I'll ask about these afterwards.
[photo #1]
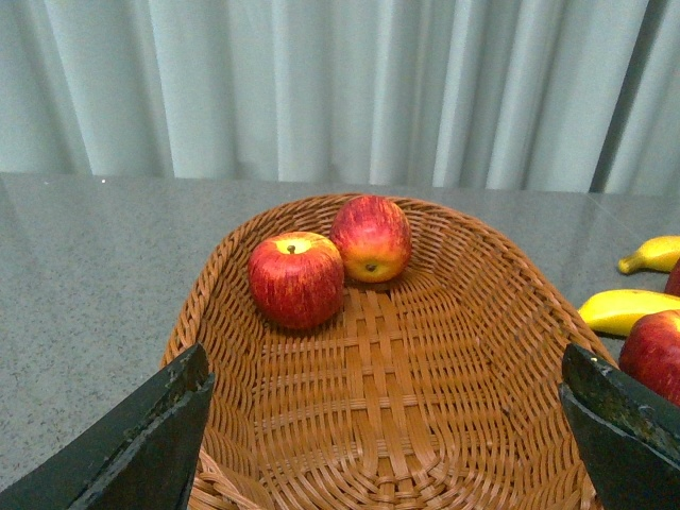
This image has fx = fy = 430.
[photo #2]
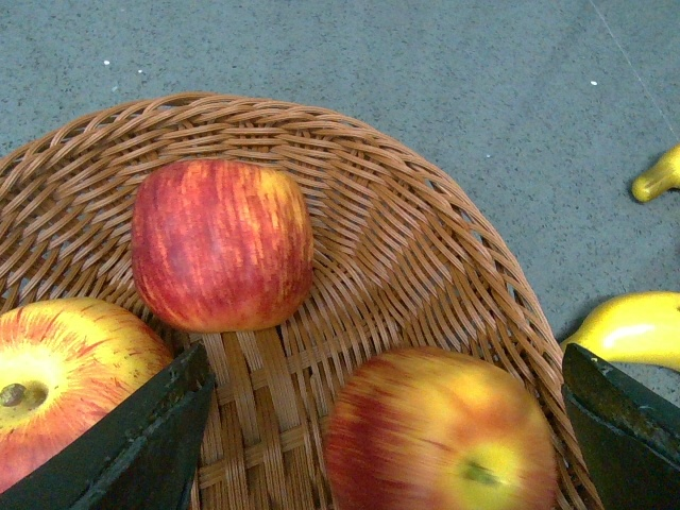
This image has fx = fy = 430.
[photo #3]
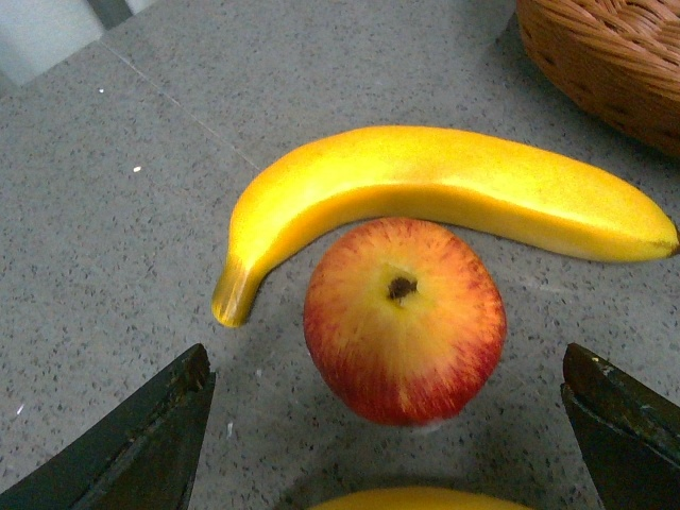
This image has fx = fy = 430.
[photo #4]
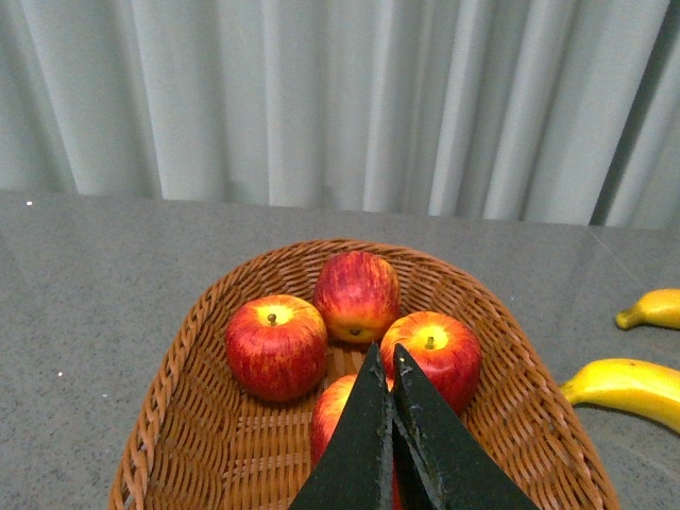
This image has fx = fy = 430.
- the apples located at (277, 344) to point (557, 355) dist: 260mm
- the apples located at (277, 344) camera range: 269mm
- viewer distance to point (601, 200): 628mm
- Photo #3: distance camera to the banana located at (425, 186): 176mm
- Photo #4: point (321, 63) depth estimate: 562mm
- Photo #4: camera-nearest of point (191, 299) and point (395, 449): point (395, 449)
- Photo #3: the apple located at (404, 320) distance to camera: 124mm
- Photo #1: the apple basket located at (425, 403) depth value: 266mm
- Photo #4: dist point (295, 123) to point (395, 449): 546mm
